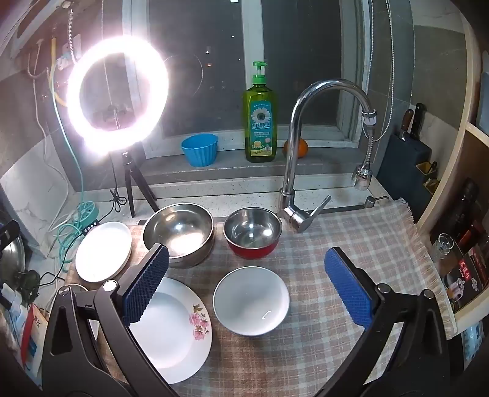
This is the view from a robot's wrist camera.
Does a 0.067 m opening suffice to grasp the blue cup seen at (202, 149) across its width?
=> nope
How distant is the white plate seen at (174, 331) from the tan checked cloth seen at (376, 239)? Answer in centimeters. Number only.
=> 46.2
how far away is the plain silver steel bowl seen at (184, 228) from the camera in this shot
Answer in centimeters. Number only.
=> 38.2
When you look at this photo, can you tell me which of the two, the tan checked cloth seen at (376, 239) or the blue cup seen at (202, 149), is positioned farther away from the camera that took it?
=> blue cup
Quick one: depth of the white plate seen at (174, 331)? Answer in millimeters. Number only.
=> 231
